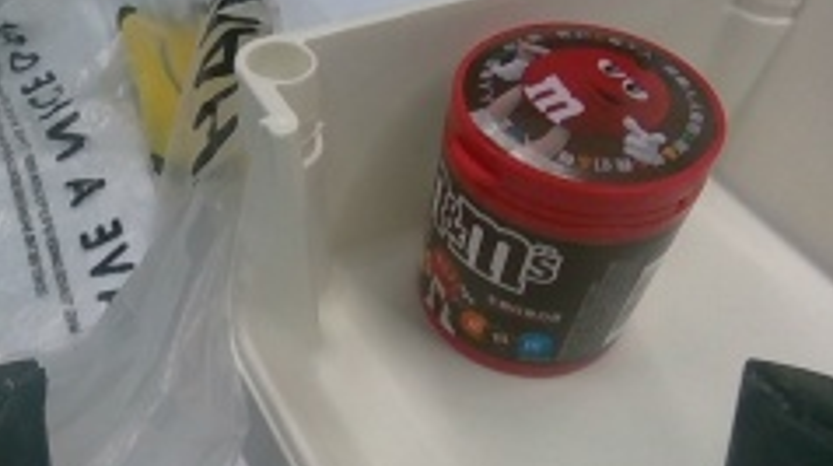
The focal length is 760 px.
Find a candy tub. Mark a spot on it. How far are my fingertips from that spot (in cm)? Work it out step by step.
Where the fingertips would meet: pixel (380, 393), depth ≈ 11.2 cm
Candy tub: pixel (561, 194), depth ≈ 16.6 cm
Ahead = object depth - fingertip depth = 16.6 - 11.2 = 5.4 cm
Right of the fingertips ≈ 4.4 cm
Down from the fingertips ≈ -4.0 cm
Straight-line distance = √(ahead² + right² + down²) = √(5.4² + 4.4² + (-4.0)²) = 8.0 cm
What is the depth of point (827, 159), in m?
0.244
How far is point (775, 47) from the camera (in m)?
0.245
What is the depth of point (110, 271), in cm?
24.2
